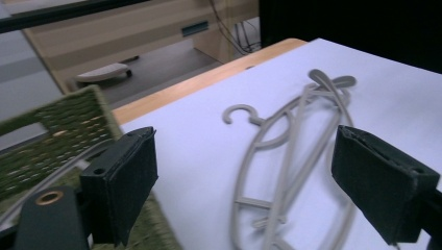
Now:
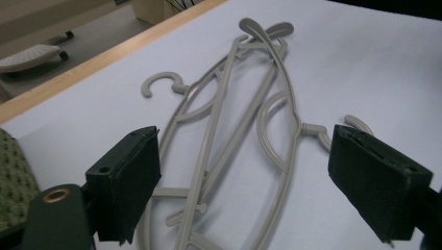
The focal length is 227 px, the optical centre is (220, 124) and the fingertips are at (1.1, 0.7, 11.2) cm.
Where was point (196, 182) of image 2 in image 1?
[277, 198]
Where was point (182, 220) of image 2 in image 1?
[268, 224]
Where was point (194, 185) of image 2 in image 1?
[276, 200]
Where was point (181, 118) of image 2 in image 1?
[259, 145]
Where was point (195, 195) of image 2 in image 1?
[276, 208]
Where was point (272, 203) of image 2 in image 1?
[339, 227]
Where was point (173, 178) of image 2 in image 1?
[254, 192]
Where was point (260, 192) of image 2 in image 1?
[327, 215]
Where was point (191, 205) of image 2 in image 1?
[274, 215]
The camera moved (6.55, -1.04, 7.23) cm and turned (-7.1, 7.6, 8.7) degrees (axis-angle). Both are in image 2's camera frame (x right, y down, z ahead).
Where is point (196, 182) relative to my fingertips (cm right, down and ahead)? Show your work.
Same point in image 1: (277, 198)
Lens distortion: small
With the camera's turn undone = (277, 198) rotated by (7.1, -7.6, -8.7) degrees = (253, 160)
Parallax in x = 253 - 196 = 57 px
Pixels from centre = 253 - 220 = 33 px
Depth = (focal length * move right - pixels from centre * move ahead) / parallax = (227 * 6.55 - 33 * 7.23) / 57 = (1486.85 - 238.59) / 57 = 1248.26 / 57 = 21.9 cm
Right of the camera = (x - centre x) * depth / focal length = (196 - 220) * 21.9 / 227 = -2.3 cm
Down from the camera = (y - centre y) * depth / focal length = (182 - 124) * 21.9 / 227 = 5.6 cm
Offset = (right, down, depth) - fingertips = (-2.3, 5.6, 21.9) - (1.1, 0.7, 11.2) = (-3.4, 4.9, 10.7) cm
Between the fingers? no
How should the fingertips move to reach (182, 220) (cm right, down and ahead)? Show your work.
Same point in image 1: (268, 224)
Lens distortion: small
With the camera's turn undone = (268, 224) rotated by (7.1, -7.6, -8.7) degrees = (247, 185)
Parallax in x = 247 - 182 = 65 px
Pixels from centre = 247 - 220 = 27 px
Depth = (focal length * move right - pixels from centre * move ahead) / parallax = (227 * 6.55 - 27 * 7.23) / 65 = (1486.85 - 195.21) / 65 = 1291.64 / 65 = 19.9 cm
Right of the camera = (x - centre x) * depth / focal length = (182 - 220) * 19.9 / 227 = -3.3 cm
Down from the camera = (y - centre y) * depth / focal length = (220 - 124) * 19.9 / 227 = 8.4 cm
Offset = (right, down, depth) - fingertips = (-3.3, 8.4, 19.9) - (1.1, 0.7, 11.2) = (-4.4, 7.7, 8.7) cm
Between the fingers? no
